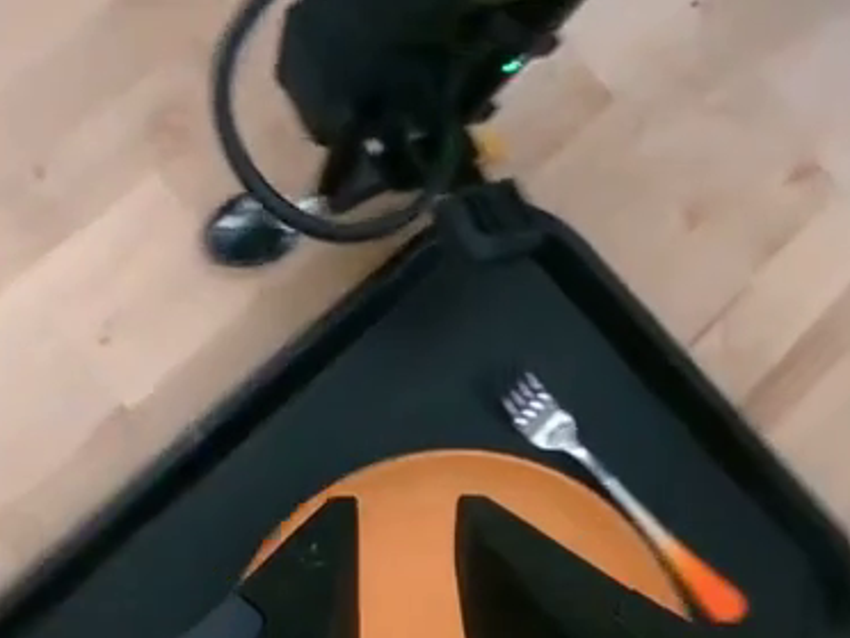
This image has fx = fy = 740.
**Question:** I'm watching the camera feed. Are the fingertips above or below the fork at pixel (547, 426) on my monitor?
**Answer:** Below

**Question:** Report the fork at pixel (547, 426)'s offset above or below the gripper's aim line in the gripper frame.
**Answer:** 9.7 centimeters down

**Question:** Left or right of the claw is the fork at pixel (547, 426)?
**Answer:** Right

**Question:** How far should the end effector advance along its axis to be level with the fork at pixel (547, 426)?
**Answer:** Around 29.6 centimeters

